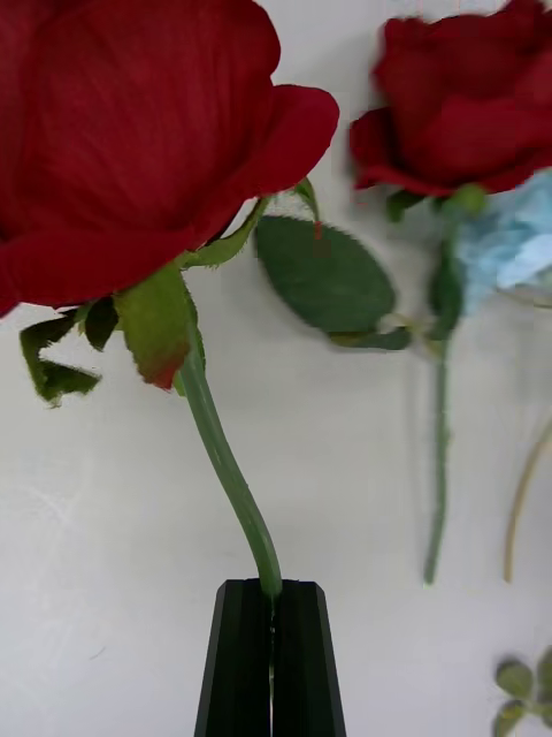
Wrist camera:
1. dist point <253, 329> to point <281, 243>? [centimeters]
4.7 centimeters
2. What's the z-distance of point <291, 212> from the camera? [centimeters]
21.0 centimeters
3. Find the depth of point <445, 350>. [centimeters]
25.2 centimeters
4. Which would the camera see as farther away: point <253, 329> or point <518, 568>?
Point <518, 568>
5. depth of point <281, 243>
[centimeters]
19.1 centimeters
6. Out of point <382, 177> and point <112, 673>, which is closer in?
Point <382, 177>
